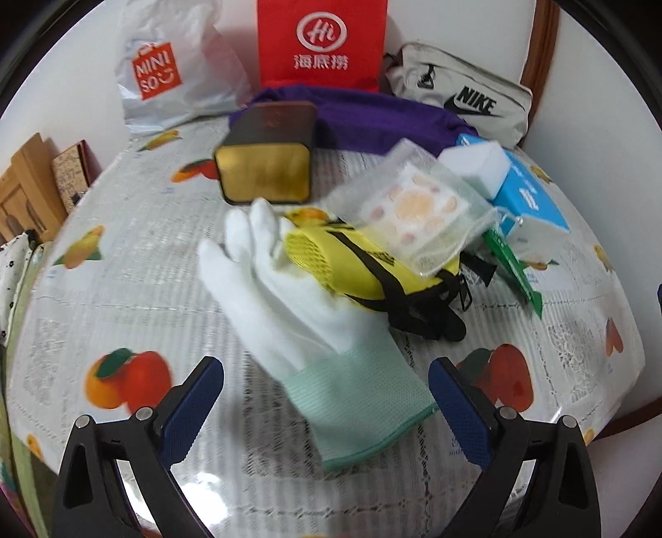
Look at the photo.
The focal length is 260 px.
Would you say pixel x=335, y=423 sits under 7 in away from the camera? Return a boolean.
true
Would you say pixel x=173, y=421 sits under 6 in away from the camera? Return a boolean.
true
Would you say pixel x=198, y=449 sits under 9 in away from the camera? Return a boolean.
true
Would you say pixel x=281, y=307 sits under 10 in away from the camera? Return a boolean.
true
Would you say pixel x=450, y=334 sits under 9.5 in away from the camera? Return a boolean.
true
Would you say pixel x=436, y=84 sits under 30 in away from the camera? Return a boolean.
true
